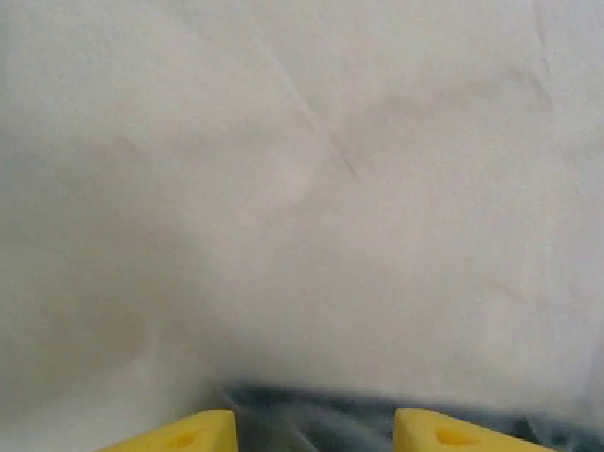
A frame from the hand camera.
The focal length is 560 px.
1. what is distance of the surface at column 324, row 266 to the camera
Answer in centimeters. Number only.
12.2
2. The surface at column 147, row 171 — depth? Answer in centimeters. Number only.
9.4
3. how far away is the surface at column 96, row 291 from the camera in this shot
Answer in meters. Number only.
0.095
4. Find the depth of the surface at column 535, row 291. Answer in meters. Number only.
0.174
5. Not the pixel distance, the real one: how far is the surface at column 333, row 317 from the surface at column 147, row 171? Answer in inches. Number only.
2.2
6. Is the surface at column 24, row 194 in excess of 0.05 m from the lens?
Yes
